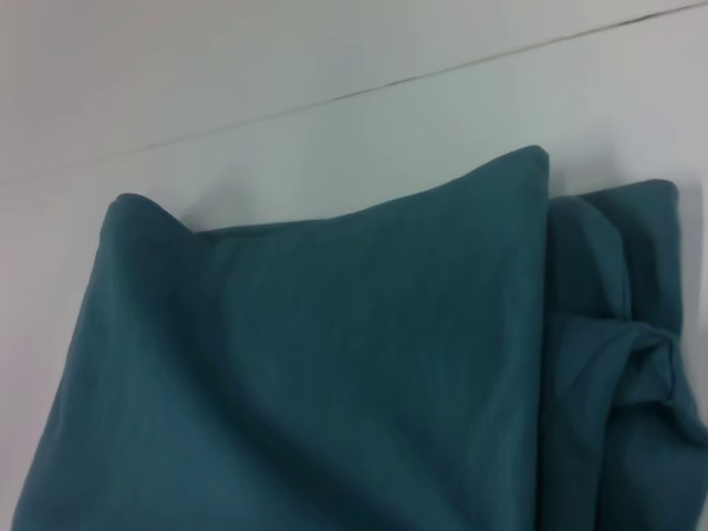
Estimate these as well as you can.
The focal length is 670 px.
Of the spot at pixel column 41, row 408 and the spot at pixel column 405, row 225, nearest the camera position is the spot at pixel column 405, row 225.
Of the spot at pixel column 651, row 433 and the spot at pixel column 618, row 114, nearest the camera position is the spot at pixel column 651, row 433.
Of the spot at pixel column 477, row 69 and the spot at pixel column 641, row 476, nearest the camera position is the spot at pixel column 641, row 476.
